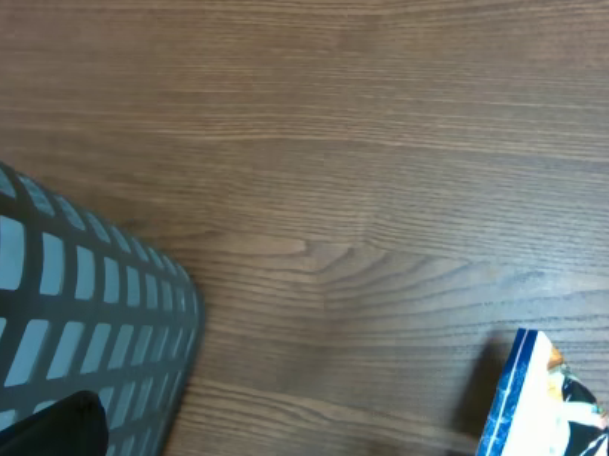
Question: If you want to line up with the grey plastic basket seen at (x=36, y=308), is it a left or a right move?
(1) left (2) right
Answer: 1

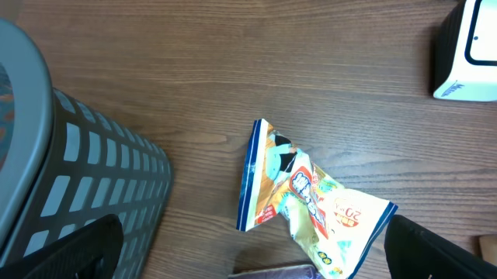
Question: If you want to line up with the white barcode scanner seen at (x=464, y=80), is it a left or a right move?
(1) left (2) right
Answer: 2

